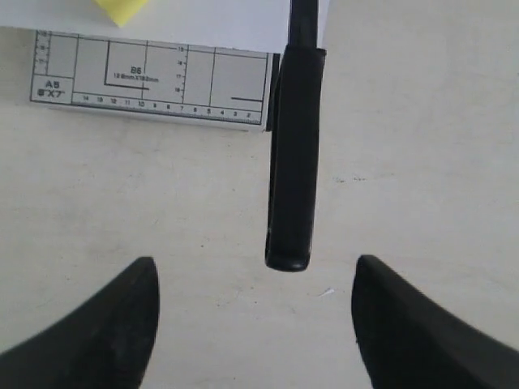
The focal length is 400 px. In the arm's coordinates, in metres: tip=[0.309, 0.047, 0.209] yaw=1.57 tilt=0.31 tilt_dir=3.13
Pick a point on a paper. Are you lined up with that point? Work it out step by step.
Paper: at (122, 11)
Going straight down, the gripper lands at: (252, 204)
Error right in the picture ≈ -0.094 m
Error up in the picture ≈ 0.138 m
Picture right, in the arm's axes = (cos(yaw), sin(yaw)) = (cos(1.57), sin(1.57)) = (0.001, 1.000)
Picture up, in the arm's axes = (-sin(yaw), cos(yaw)) = (-1.000, 0.001)
Move = error right · picture right + error up · picture up = -0.094 · (0.001, 1.000) + 0.138 · (-1.000, 0.001) = (-0.138, -0.094) m
Goal = tip + move = (0.309, 0.047) + (-0.138, -0.094) = (0.171, -0.047) m
Distance to move = √((-0.138)² + (-0.094)²) = 0.167 m
Lined up (within 0.02 m)? 0.167 ≥ 0.02, so no
